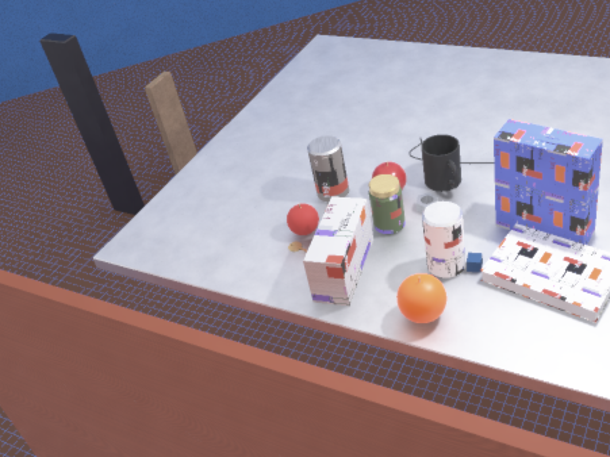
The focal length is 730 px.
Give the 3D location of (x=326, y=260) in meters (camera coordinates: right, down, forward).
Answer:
(0.035, 0.051, 1.176)

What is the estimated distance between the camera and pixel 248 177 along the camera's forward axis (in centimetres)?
156.5

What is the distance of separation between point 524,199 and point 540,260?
11.0 centimetres

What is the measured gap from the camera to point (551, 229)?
48.43 inches

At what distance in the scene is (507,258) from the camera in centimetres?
120.6

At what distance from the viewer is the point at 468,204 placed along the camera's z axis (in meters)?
1.366

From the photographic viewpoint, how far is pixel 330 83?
1.818 metres

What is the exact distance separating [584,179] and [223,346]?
0.644 metres

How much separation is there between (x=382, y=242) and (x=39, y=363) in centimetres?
60.4

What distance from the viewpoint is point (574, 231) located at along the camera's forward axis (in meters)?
1.202

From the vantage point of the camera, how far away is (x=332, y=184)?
4.636 feet

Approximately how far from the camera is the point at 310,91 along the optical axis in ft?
5.920

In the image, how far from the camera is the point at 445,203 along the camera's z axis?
3.911ft

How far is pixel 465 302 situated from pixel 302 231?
0.340 m

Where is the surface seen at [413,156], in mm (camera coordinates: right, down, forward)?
(228, -152, 1513)

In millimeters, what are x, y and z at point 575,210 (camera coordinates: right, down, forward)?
(444, -30, 1172)

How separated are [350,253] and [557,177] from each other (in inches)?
14.09

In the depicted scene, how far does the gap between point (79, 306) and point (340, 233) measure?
18.15 inches
